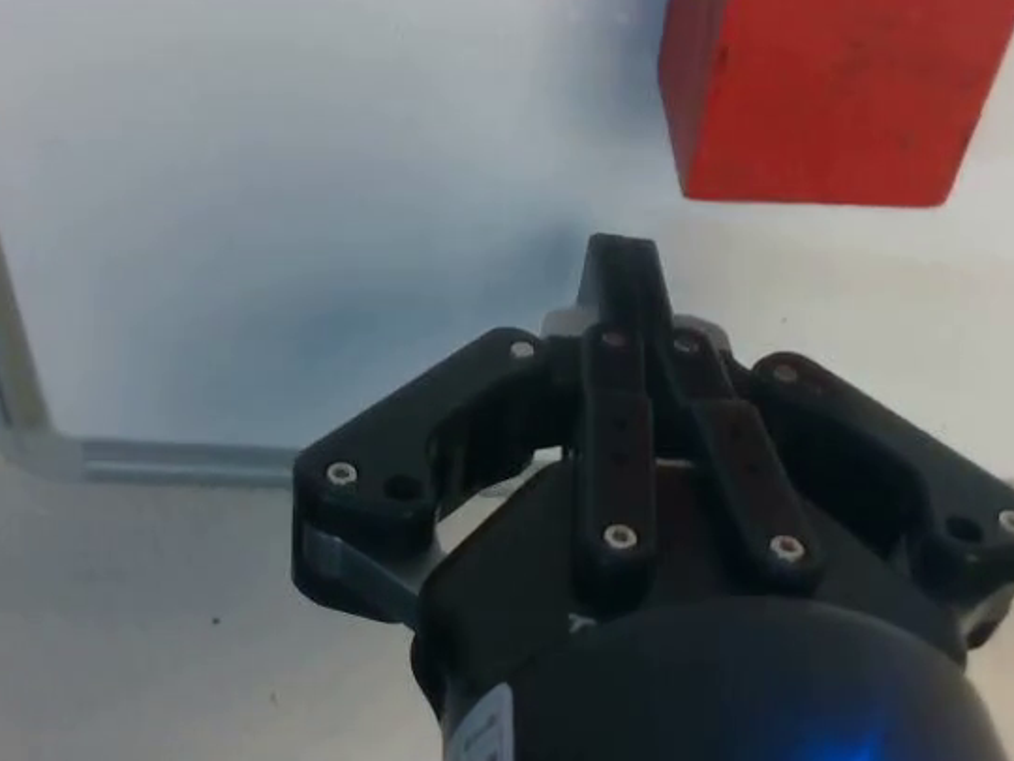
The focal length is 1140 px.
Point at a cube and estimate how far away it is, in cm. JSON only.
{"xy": [840, 85], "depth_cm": 19.6}
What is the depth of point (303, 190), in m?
0.274
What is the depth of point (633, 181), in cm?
27.3
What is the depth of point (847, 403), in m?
0.181
